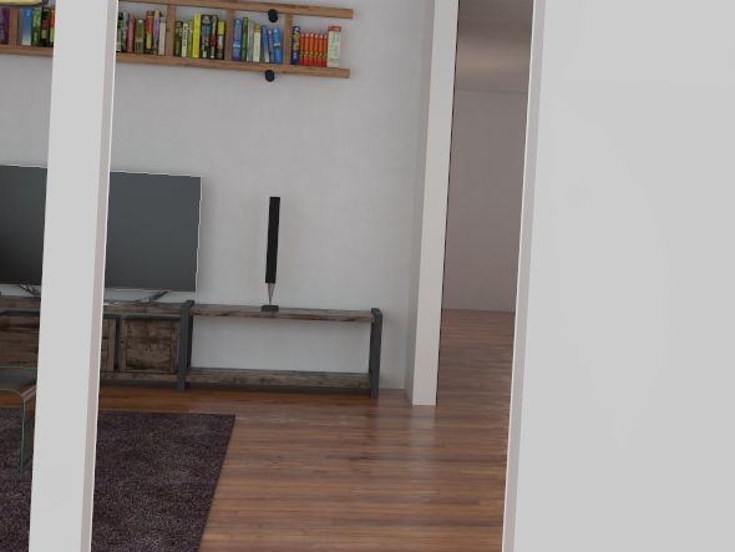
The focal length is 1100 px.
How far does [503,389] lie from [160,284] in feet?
7.52

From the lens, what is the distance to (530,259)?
201 cm

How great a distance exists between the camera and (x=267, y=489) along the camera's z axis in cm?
452

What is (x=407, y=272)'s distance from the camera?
7011 millimetres

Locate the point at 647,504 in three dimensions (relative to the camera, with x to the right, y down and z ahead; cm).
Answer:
(52, 43, 205)

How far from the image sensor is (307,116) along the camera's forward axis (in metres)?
6.90

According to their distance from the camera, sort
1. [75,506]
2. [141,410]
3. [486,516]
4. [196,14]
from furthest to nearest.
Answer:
[196,14] > [141,410] > [486,516] > [75,506]

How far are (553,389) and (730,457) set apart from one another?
37cm

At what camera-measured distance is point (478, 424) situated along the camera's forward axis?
6025 mm

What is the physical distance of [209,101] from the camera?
6856 mm

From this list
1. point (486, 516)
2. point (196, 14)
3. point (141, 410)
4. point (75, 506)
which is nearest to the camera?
point (75, 506)

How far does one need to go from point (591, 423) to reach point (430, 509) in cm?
237

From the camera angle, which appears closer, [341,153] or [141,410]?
[141,410]

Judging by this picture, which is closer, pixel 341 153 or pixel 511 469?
pixel 511 469

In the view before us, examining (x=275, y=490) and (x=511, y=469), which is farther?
(x=275, y=490)

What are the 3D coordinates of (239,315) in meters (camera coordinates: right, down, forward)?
(-0.75, 0.23, 6.62)

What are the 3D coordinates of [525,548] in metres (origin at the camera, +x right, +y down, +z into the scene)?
(0.29, 0.50, 2.04)

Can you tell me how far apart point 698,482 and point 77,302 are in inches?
46.4

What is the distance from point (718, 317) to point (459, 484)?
2.81 meters

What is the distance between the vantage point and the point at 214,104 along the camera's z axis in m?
6.86

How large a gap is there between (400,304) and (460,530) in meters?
3.06

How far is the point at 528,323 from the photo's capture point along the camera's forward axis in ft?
6.61

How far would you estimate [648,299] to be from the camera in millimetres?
2027
